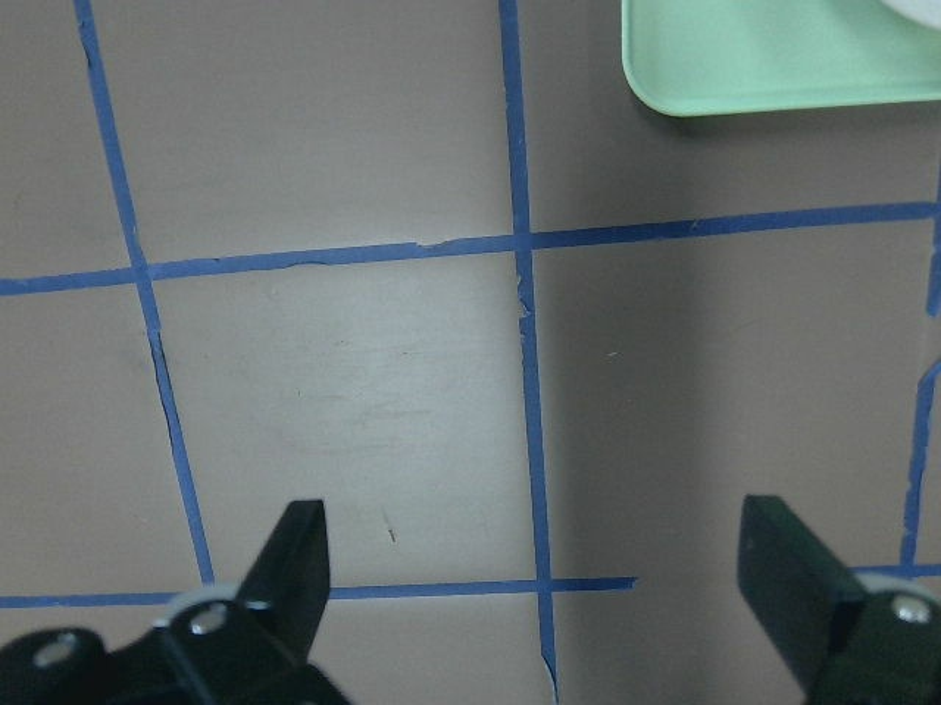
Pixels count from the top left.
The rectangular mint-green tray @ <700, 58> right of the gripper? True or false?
True
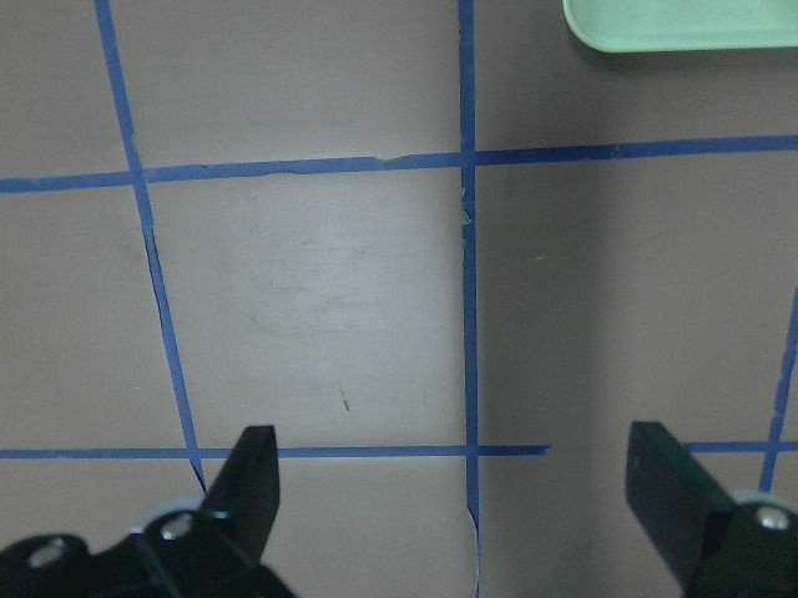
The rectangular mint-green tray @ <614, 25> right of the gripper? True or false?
True
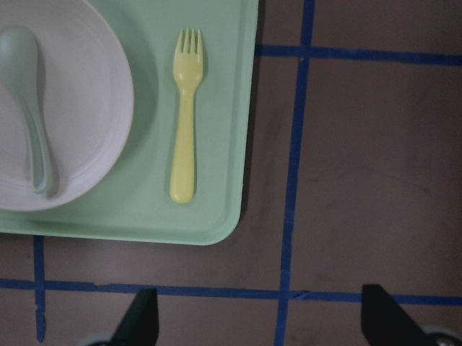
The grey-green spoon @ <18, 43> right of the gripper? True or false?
False
